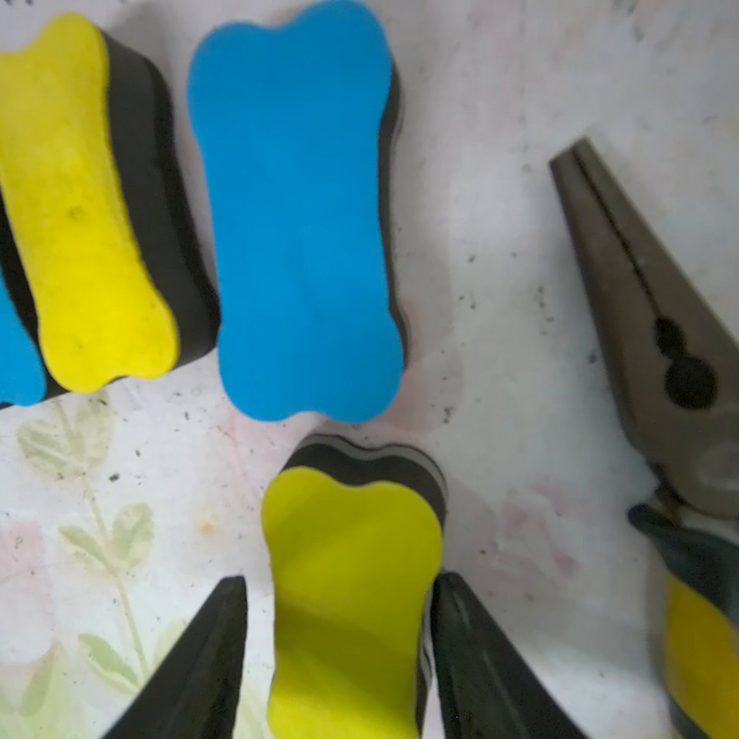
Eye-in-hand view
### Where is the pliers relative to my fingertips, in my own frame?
0.066 m to the right; 0.048 m up; 0.003 m forward

